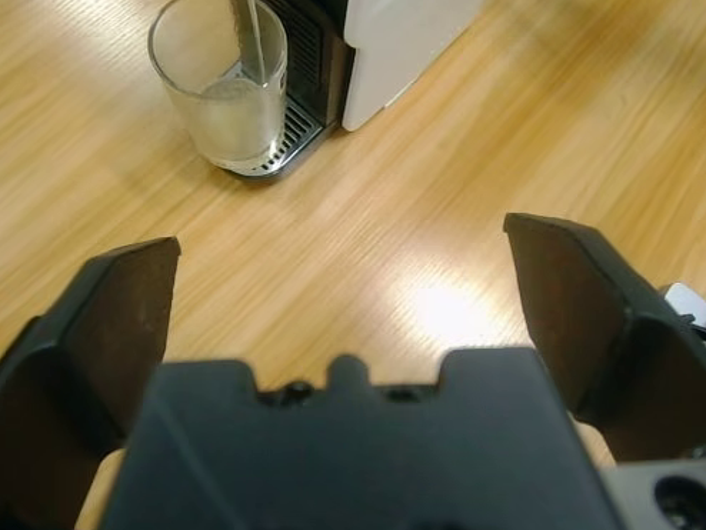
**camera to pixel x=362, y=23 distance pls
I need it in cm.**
22.5 centimetres

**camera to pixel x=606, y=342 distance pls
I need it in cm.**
8.1 centimetres

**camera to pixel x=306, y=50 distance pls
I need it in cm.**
25.7 centimetres

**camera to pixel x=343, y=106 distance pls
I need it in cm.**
31.5 centimetres

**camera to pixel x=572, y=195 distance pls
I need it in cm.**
36.8 centimetres

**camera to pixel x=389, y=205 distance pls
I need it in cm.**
33.9 centimetres

